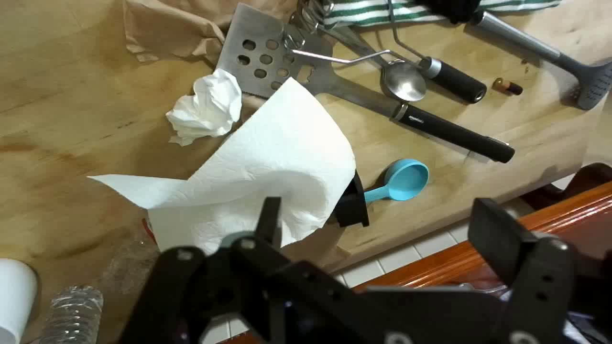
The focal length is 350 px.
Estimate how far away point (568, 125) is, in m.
0.613
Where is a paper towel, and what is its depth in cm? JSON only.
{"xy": [202, 116], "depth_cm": 37.6}
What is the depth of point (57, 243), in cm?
45.1
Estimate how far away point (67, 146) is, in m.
0.383
